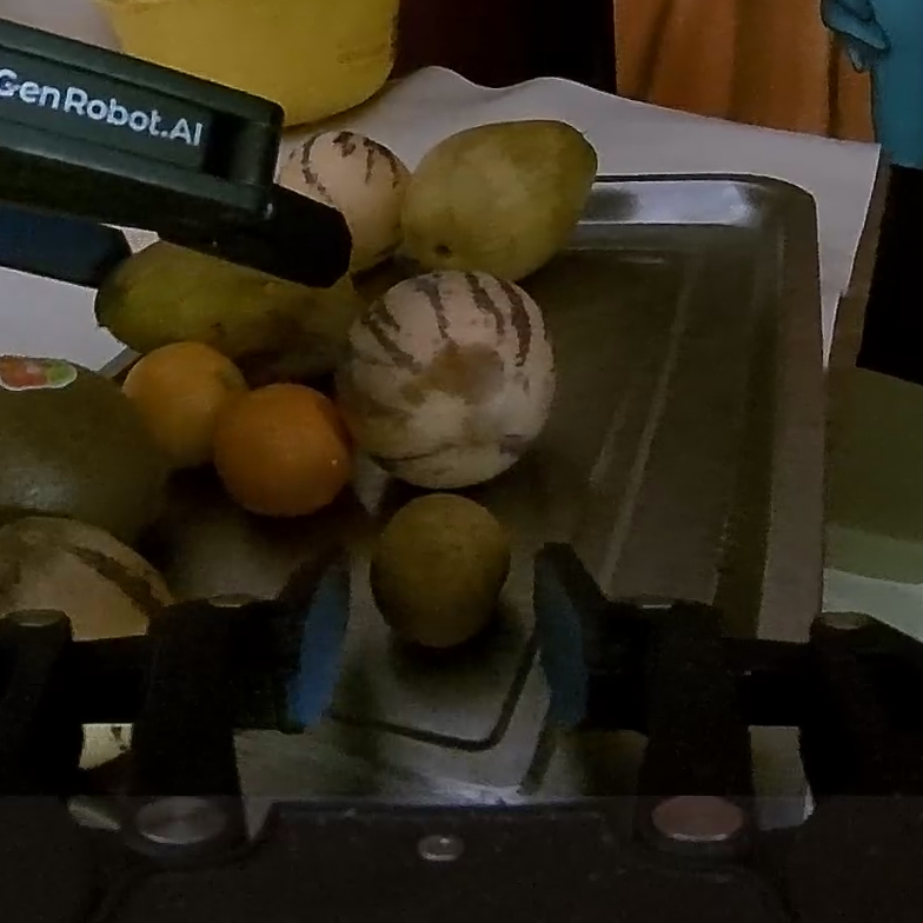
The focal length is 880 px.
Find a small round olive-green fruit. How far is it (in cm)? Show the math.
Pixel: (436, 564)
Edges: (422, 649), (453, 494)
Apparent span = sqrt((453 - 422)^2 + (649 - 494)^2) = 158 px
Physical span: about 3.1 cm
Depth = focal length * physical span / apparent span = 880 * 3.1 / 158 = 17.3 cm
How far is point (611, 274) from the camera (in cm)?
30.1
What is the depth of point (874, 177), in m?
0.401
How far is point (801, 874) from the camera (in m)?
0.047
